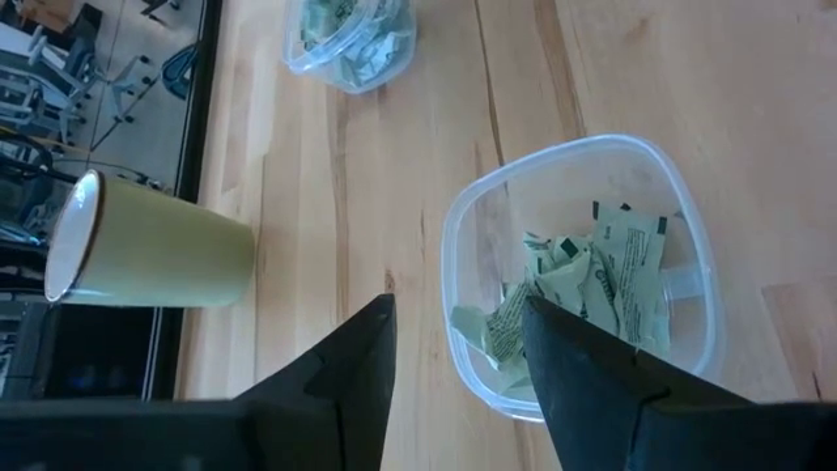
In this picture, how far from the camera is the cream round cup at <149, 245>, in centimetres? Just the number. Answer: 29.2
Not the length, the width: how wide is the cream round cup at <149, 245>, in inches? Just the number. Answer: 3.4
